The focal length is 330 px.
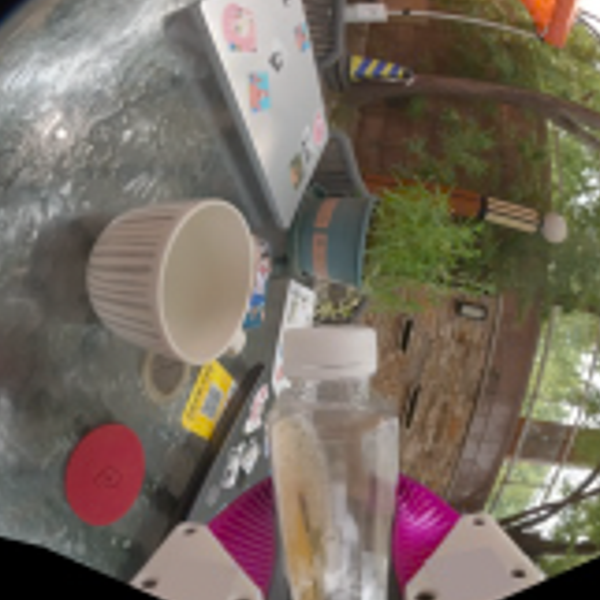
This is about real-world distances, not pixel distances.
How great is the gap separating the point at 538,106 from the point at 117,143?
3.847 metres

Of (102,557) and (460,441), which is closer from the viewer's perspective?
(102,557)

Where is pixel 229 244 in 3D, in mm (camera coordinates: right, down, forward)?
(-47, -38, 210)

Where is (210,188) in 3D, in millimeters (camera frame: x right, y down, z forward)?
(-86, -108, 291)

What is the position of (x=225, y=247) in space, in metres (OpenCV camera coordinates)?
(-0.050, -0.035, 0.211)

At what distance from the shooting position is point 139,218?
0.159m

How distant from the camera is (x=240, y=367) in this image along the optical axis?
405 mm

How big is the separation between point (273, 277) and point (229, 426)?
21.7 cm

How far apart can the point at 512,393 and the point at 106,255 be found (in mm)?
3670

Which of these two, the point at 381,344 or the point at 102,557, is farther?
the point at 381,344

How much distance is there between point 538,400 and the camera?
2742mm

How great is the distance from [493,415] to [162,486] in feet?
11.632

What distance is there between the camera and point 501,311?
2.854 m

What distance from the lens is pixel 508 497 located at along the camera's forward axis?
9.089ft

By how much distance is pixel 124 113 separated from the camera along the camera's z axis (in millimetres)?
167

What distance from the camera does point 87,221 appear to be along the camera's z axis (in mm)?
169

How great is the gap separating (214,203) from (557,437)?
4.216 meters

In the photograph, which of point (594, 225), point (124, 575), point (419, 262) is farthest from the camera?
point (594, 225)

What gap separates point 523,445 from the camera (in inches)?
108.47

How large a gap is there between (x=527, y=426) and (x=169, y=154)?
390.1 centimetres

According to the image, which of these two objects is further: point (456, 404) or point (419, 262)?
point (456, 404)

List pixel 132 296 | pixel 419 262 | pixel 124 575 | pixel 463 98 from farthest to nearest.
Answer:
pixel 463 98
pixel 419 262
pixel 124 575
pixel 132 296

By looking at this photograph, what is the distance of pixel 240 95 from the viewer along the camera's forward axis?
0.872 ft
